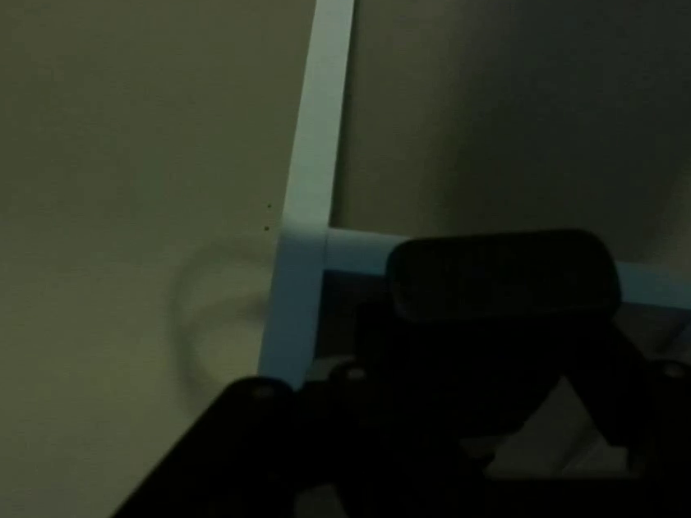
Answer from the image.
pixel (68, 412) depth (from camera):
0.455 metres
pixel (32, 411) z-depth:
0.454 metres
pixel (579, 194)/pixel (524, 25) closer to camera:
pixel (524, 25)
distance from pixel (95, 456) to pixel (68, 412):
0.038 metres
